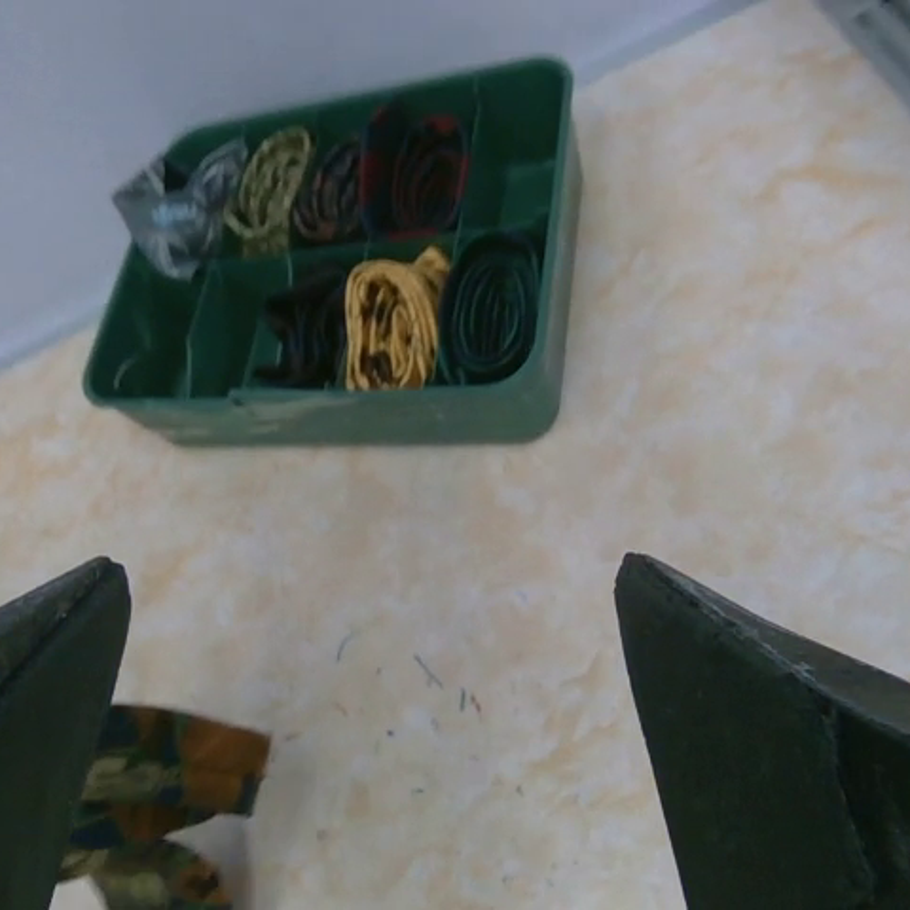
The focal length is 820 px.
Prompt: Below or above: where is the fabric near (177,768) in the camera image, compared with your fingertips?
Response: Below.

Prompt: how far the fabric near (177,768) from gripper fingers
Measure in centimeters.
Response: 26.7 centimetres.

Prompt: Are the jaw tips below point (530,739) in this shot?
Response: No.

